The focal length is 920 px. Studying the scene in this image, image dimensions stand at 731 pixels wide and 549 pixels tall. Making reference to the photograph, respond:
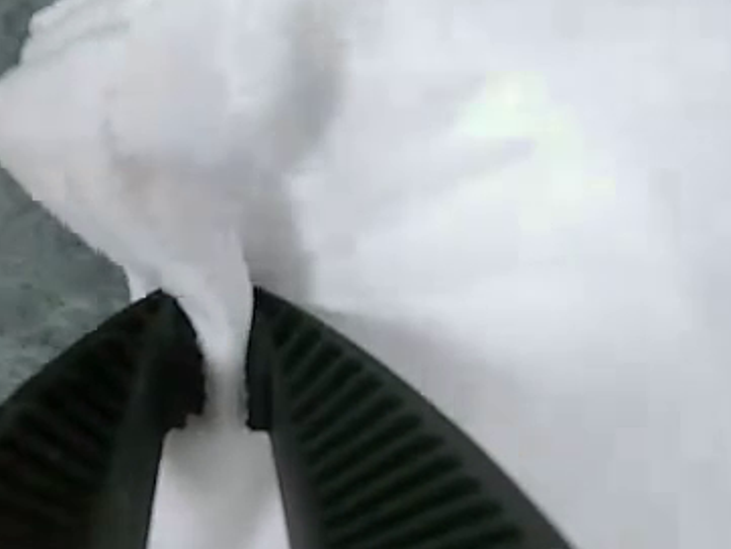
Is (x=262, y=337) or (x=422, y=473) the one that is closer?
(x=422, y=473)

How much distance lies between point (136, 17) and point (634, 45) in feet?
0.178

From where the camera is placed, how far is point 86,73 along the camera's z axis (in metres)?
0.100

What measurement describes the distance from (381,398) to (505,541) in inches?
0.89

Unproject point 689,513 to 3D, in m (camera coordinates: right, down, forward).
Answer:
(0.045, 0.033, 0.138)

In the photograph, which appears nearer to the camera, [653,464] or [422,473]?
[422,473]

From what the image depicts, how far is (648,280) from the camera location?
0.387ft

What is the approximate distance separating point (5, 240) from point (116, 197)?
23 millimetres

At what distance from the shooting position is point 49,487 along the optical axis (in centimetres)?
9.2

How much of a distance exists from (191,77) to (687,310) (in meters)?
0.068

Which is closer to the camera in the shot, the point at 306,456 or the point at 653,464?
the point at 306,456

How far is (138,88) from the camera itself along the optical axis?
0.331 ft

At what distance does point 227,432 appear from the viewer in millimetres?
133

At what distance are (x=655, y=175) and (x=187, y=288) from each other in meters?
0.059

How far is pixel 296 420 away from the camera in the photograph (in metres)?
0.105

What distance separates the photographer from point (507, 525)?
0.091 m

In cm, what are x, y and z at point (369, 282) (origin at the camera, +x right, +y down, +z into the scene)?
(0.0, 0.1, 11.9)

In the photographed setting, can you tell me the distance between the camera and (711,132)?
0.351 feet

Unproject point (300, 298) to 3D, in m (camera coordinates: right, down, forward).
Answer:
(-0.008, 0.003, 0.121)

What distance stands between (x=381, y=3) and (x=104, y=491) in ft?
0.191

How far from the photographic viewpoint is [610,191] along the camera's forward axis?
111 mm
